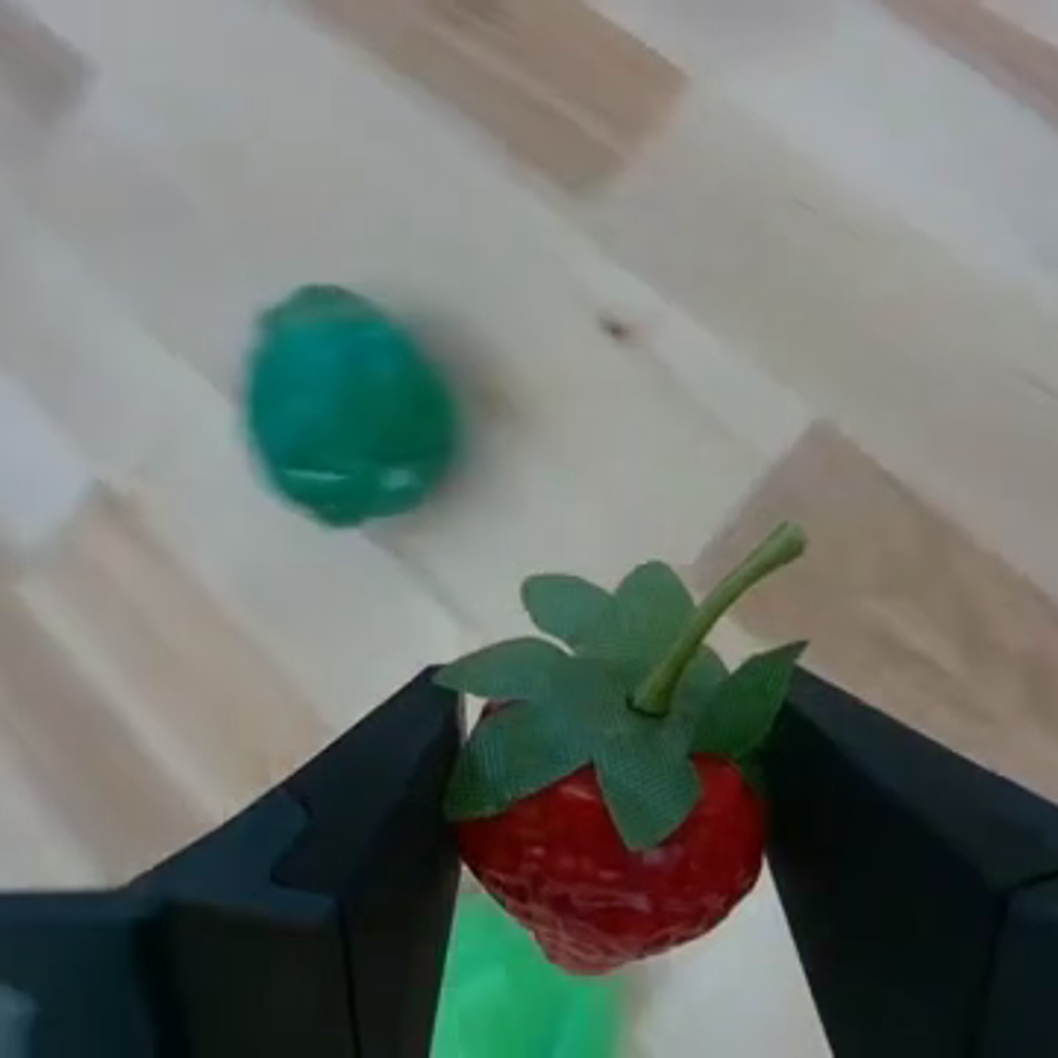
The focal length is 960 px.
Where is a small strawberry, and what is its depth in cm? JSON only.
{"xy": [606, 809], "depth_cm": 8.7}
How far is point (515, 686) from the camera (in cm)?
9.8
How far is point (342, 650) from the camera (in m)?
0.245
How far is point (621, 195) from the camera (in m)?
0.225
